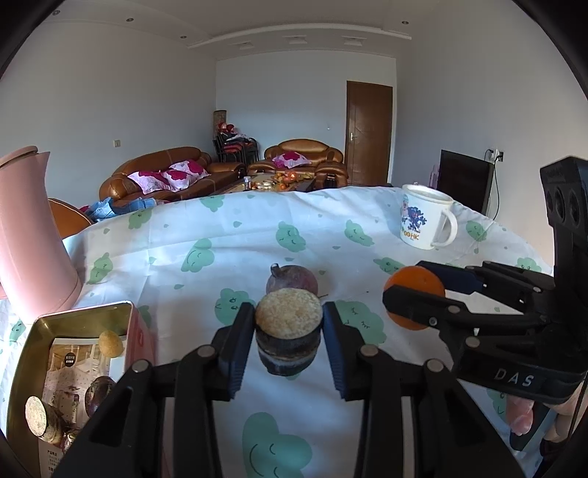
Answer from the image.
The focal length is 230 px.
Is the camera more than 0.3 meters away from the spot at pixel (312,404)? Return a boolean. False
in the picture how much farther away the spot at pixel (235,77) is than the spot at pixel (308,334)
In meters, please. Tell me briefly. Close to 3.36 meters.
Given the spot at pixel (217,69) and the spot at pixel (133,96), return the one farther from the camera. Tell me briefly. Probably the spot at pixel (217,69).
